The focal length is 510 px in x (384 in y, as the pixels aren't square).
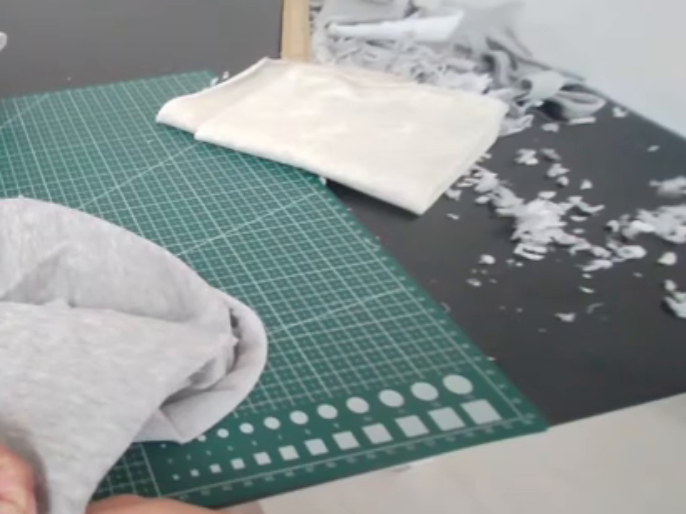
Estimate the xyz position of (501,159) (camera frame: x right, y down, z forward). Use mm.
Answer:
(104, -94, 480)

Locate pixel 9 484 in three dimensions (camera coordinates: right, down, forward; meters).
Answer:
(-0.086, 0.085, 0.116)

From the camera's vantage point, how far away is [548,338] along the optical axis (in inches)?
13.98

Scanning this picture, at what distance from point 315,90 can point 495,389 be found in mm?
320

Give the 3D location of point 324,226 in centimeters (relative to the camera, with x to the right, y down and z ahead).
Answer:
(-1.3, -2.7, 37.4)

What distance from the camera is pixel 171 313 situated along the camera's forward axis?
0.905ft

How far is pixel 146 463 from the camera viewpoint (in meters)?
0.22

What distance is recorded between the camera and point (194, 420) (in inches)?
9.09

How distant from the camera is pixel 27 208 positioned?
0.884 ft

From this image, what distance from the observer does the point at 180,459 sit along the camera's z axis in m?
0.23

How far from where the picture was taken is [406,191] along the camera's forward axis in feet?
1.34

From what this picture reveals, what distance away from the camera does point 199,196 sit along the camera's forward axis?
36.7 cm

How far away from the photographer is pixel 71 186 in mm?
341
